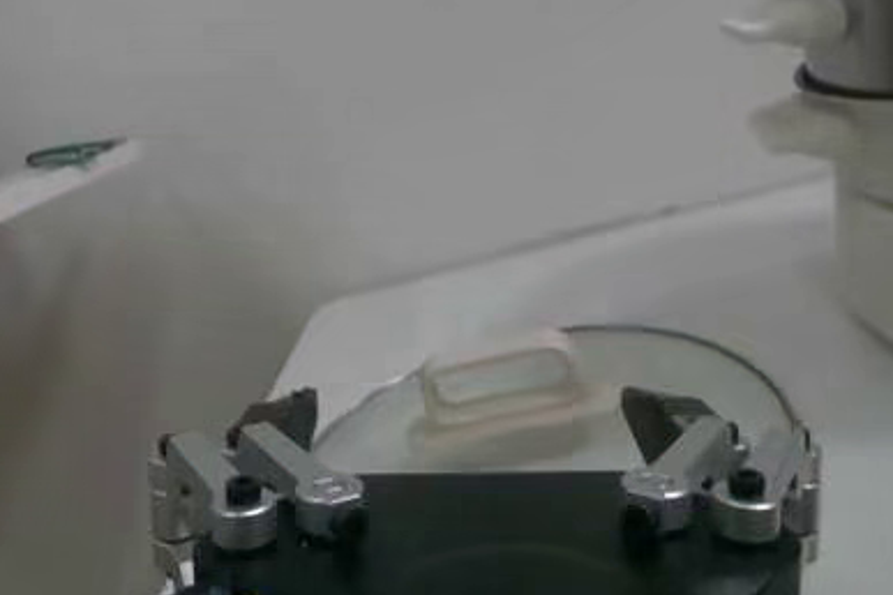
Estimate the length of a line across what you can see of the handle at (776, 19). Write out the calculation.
True size ≈ 6.2 cm
Edge pixels: (728, 19), (848, 19)
Size in pixels = 848 - 728 = 120 px
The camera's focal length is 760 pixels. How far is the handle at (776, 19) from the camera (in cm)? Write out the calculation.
Depth = focal length · true size / size in pixels = 760 · 6.2 / 120 = 39.3 cm
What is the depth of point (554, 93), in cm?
70.5
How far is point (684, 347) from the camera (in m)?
0.483
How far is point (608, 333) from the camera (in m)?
0.529
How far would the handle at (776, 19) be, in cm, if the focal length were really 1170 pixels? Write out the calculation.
Depth = focal length · true size / size in pixels = 1170 · 6.2 / 120 = 60.5 cm
